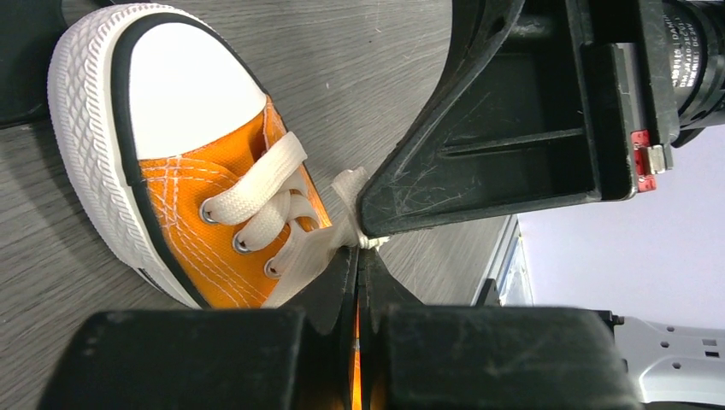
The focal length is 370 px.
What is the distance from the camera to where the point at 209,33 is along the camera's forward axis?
13.2cm

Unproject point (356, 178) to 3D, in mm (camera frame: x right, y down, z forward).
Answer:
(-2, -9, 125)

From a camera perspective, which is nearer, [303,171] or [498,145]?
[498,145]

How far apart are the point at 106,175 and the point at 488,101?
4.88 inches

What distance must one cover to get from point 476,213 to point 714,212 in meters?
0.62

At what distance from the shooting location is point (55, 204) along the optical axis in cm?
12.4

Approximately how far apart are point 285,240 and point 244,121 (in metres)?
0.05

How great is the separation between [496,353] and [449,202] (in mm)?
94

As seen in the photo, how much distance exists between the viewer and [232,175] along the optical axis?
0.12 m

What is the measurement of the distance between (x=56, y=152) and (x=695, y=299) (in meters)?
0.82

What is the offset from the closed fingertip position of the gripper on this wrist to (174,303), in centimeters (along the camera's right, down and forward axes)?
(-7.6, 2.3, 0.5)

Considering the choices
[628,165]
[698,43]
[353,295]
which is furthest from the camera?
[698,43]

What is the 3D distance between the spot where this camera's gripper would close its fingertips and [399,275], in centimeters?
17.4

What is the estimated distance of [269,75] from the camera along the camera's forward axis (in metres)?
0.21

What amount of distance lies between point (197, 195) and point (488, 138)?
9.9 cm

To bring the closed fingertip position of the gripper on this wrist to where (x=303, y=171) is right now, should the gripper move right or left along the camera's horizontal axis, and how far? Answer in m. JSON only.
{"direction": "left", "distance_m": 0.023}

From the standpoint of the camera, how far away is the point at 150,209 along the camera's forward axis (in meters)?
0.12

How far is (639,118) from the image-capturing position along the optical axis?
11.6 cm

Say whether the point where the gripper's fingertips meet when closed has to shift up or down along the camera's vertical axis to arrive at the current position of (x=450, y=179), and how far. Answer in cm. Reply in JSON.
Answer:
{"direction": "up", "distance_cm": 2.7}

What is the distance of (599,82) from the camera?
0.388 feet

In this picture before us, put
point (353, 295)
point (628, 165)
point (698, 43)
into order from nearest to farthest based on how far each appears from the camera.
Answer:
point (353, 295), point (628, 165), point (698, 43)

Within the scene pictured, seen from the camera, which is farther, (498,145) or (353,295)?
(498,145)

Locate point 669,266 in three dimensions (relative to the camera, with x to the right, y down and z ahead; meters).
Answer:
(0.500, 0.099, 0.594)

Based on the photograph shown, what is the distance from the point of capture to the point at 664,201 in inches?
21.83

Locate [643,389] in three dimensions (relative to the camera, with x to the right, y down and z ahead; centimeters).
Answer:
(24.2, 15.9, 31.5)

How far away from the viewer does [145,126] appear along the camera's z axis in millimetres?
110

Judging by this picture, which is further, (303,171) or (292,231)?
(303,171)
